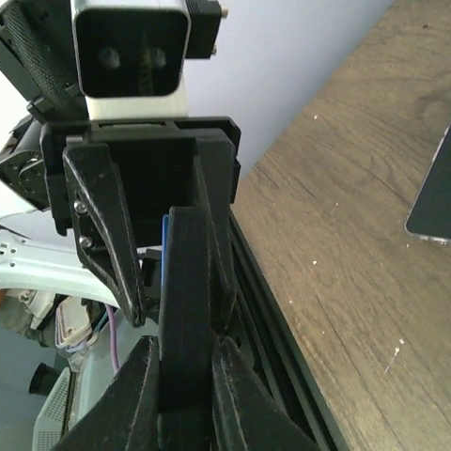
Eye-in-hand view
### Tell me the along-axis distance from the gripper's tips to the phone. I need it in metres. Reply in plain English.
Looks like 0.227 m.

### sideways move needed to align with the phone, in metres? Reply in plain English.
Best guess: 0.232 m to the right.

